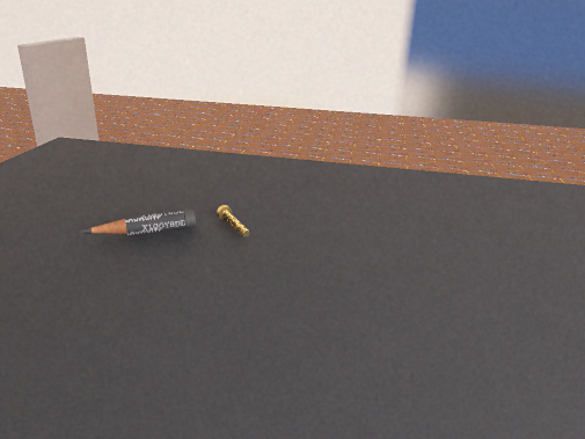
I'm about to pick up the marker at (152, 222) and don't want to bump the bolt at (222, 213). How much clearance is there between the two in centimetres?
2.4 centimetres.

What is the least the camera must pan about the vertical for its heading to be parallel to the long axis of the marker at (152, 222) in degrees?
69 deg.

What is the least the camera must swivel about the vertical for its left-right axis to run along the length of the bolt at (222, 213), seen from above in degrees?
59 deg.

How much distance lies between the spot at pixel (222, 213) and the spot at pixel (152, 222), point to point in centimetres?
7.2 centimetres.

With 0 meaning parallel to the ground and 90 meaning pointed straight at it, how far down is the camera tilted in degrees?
26 deg.

